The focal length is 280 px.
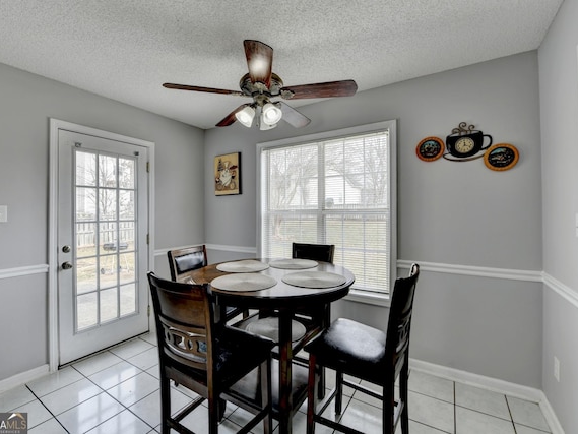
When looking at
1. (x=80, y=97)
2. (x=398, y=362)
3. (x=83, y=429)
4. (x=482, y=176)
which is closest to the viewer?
(x=398, y=362)

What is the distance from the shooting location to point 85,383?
222 centimetres

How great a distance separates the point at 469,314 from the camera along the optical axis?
7.30 ft

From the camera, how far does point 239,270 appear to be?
6.60 feet

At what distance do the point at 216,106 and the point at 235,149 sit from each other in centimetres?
64

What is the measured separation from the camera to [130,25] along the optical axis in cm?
176

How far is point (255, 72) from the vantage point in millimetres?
1654

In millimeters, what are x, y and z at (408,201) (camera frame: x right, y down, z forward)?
(1067, -136, 2463)

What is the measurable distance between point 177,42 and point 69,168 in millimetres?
1569

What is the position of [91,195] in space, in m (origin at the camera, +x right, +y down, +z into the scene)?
(-1.91, -0.21, 2.68)

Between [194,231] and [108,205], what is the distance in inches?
45.1

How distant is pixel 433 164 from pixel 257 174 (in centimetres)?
188

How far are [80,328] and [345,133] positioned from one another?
314 centimetres

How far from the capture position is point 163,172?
3.36 meters

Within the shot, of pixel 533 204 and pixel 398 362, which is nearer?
pixel 398 362

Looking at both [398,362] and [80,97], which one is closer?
[398,362]

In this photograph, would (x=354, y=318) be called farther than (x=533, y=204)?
Yes

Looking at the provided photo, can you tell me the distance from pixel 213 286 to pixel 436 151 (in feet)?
6.74

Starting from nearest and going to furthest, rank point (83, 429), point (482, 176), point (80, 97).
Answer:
point (83, 429) → point (482, 176) → point (80, 97)

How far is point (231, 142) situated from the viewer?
361cm

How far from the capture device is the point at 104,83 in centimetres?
254

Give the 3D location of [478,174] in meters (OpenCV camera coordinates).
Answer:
(1.50, -0.34, 2.18)

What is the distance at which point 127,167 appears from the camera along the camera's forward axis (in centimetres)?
299
